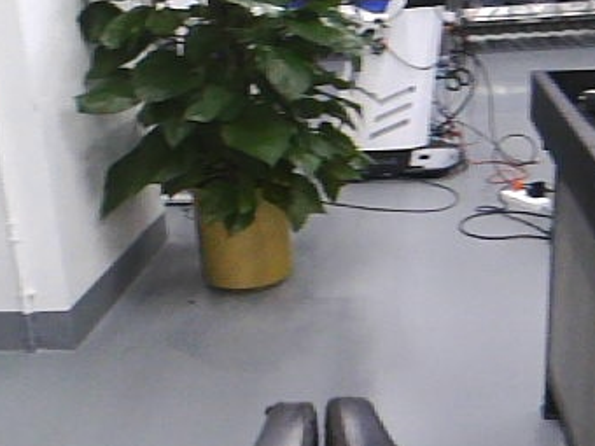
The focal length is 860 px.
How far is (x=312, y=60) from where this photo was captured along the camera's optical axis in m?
2.405

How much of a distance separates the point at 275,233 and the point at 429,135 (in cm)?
145.4

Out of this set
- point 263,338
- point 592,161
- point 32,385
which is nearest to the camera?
point 592,161

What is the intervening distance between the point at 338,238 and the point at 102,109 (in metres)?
1.111

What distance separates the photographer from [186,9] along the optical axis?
2.498m

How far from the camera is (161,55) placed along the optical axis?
2383 millimetres

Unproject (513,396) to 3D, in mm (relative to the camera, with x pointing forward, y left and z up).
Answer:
(2023, -508, -409)

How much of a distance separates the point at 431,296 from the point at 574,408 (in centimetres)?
103.9

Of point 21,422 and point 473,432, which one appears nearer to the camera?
point 473,432

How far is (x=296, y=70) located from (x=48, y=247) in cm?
81.5

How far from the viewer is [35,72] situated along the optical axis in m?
2.215

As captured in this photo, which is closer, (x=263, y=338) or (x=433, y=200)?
(x=263, y=338)

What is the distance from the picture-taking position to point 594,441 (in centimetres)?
142.4

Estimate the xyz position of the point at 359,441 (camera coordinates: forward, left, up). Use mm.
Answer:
(102, -7, -26)

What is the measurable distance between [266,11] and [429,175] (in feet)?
6.202

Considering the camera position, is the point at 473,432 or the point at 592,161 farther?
the point at 473,432

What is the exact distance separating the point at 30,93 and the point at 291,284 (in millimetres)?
1006

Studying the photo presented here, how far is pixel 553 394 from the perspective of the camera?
1.834 metres

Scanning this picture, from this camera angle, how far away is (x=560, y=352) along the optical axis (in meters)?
1.719

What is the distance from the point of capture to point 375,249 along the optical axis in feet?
9.959

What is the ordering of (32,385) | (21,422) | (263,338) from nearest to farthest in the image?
(21,422)
(32,385)
(263,338)

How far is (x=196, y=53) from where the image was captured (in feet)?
7.954

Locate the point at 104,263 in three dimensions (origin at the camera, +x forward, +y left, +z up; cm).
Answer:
(264.6, 59.0, -12.4)
